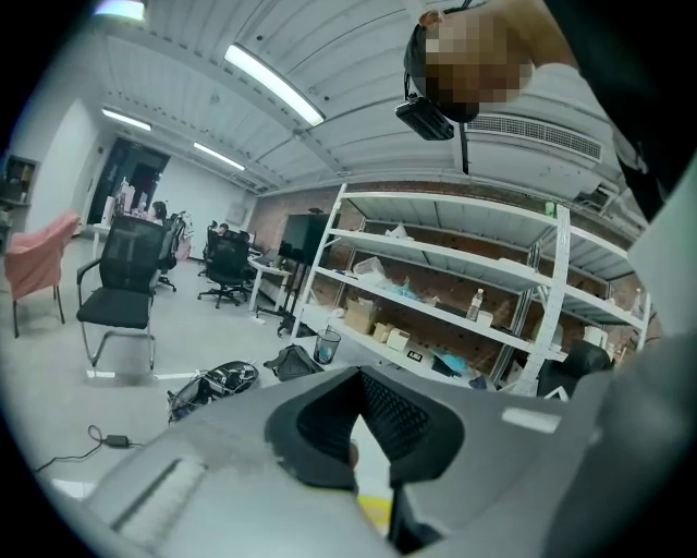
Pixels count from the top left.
| camera-to-spot at (252, 376) distance | 1.0m |
| the spot at (432, 210) range from camera | 1.3m |
| Euclidean distance the spot at (432, 210) to the spot at (265, 323) | 2.4m |
| sensor-to-spot at (265, 323) distance | 2.1m |
| the spot at (261, 216) depth value | 3.8m |
